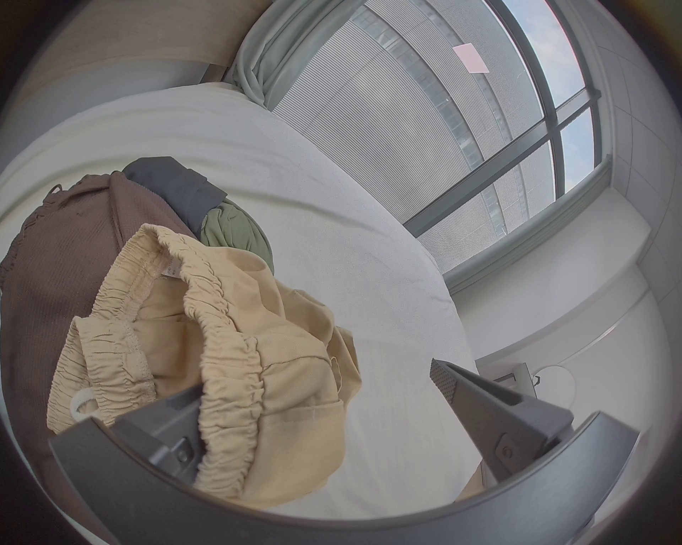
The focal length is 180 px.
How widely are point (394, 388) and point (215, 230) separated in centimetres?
41.0

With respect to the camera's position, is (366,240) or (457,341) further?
(457,341)

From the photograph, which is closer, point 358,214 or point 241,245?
point 241,245

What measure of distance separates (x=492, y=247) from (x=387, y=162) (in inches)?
51.01

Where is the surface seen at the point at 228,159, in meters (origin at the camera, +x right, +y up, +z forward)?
(-0.239, 0.242, 0.318)

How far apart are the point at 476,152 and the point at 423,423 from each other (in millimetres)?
1594

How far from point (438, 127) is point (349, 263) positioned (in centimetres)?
116.8

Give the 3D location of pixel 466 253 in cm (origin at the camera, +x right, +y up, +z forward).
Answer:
(124.7, 18.9, 160.9)

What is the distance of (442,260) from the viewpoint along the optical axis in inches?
65.44

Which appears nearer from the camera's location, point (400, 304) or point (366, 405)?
point (366, 405)

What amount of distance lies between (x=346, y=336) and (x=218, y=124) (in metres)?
0.603

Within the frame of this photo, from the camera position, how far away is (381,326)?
15.95 inches

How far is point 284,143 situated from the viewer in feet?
1.895

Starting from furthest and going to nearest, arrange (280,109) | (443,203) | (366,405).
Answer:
1. (443,203)
2. (280,109)
3. (366,405)

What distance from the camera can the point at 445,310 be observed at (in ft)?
3.076

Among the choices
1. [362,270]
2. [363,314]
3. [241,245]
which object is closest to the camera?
[241,245]

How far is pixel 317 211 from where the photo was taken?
0.471m

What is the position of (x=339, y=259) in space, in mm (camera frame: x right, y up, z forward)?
(-3, 31, 428)

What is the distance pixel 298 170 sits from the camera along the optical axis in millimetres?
527

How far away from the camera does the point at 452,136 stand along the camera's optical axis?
929 millimetres

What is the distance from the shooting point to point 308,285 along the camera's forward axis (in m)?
0.314

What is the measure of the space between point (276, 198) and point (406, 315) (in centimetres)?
47.0

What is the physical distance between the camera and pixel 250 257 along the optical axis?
175mm
